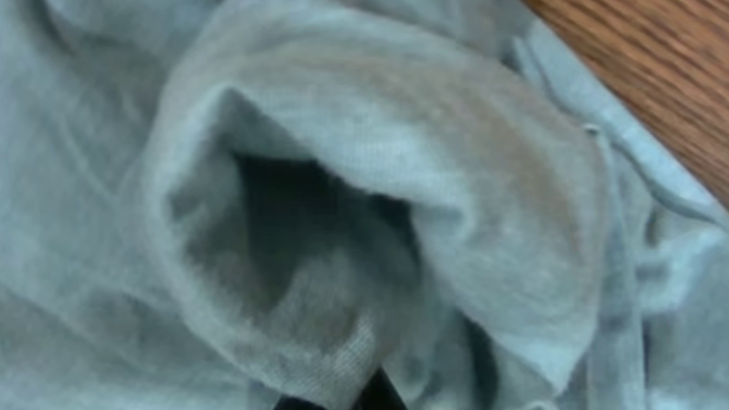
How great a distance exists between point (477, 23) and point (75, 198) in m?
0.09

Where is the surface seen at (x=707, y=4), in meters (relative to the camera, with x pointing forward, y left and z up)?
(0.121, -0.074, 0.043)

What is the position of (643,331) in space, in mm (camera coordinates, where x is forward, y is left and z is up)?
(128, -61, -28)

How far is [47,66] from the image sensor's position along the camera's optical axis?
0.11 m

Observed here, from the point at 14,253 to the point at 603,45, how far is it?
0.457 feet

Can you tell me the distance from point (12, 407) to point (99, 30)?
87mm

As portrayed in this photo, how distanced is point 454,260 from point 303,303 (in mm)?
25

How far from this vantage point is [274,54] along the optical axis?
0.272 ft

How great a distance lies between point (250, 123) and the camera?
0.09 metres

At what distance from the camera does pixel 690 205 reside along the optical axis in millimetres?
126

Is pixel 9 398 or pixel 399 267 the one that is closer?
pixel 399 267

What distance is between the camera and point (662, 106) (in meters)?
0.13

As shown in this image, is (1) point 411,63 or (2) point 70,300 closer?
(1) point 411,63

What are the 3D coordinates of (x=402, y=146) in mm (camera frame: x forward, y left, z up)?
(78, -5, 8)

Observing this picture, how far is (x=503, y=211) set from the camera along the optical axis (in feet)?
0.27

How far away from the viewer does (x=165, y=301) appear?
0.393 feet

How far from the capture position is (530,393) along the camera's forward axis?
0.11 metres

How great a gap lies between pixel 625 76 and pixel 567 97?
1.6cm

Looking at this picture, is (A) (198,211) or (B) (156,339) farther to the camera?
(B) (156,339)

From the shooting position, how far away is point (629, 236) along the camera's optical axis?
0.409ft

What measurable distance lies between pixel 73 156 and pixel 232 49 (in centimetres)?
5.1
